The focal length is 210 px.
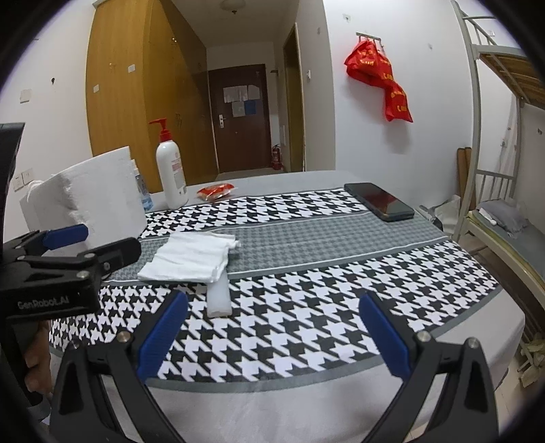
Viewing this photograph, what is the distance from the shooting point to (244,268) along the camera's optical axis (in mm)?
234

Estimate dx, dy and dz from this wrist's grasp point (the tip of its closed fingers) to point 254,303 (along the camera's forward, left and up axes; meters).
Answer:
(0.058, 0.018, -0.030)

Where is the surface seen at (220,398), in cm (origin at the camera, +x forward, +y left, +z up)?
(10.7, 3.6, -11.5)

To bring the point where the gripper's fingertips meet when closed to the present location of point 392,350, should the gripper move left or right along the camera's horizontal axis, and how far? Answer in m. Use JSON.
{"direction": "right", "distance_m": 0.048}

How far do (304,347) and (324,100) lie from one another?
1542mm

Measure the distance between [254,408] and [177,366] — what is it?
0.070 m

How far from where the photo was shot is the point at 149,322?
7.3 cm

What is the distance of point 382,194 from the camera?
0.370 m

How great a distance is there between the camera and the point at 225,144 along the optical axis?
3.520 metres

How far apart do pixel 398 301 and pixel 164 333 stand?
0.193 meters

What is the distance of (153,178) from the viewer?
4.299 ft

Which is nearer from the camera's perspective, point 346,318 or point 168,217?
point 346,318

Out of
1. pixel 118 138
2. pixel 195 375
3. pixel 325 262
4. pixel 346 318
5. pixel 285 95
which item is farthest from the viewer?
pixel 285 95

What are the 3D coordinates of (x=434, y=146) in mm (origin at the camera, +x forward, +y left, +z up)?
(1239, -1337, 715)

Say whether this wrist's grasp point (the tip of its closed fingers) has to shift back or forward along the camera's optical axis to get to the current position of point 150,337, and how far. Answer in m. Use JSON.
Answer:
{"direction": "back", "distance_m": 0.064}

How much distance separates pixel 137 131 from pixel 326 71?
4.480ft

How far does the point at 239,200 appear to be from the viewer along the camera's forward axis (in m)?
0.411

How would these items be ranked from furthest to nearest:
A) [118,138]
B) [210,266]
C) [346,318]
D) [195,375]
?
[118,138]
[210,266]
[346,318]
[195,375]

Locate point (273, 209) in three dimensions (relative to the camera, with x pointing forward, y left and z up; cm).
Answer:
(36.7, 0.0, 4.1)

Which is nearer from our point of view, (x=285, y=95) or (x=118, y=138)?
(x=118, y=138)

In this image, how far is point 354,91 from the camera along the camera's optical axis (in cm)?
104.5

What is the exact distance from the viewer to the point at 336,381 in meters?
0.114

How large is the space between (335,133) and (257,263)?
1.239 m

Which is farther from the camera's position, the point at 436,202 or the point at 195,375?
the point at 436,202

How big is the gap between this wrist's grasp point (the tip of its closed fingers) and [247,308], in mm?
68

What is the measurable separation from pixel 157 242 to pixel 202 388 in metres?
0.247

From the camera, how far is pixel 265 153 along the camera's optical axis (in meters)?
3.688
